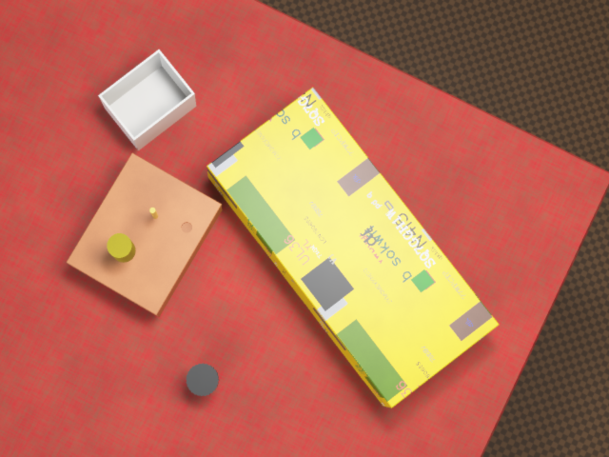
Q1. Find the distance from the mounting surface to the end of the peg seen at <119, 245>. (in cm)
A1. 4 centimeters

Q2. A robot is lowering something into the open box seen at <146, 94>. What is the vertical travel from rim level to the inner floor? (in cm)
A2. 4 centimeters

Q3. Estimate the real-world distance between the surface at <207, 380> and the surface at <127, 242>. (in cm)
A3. 14 centimeters

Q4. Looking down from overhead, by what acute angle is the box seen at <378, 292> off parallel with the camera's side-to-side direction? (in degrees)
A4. 52 degrees

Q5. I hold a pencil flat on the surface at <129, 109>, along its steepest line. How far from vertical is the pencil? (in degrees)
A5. 90 degrees

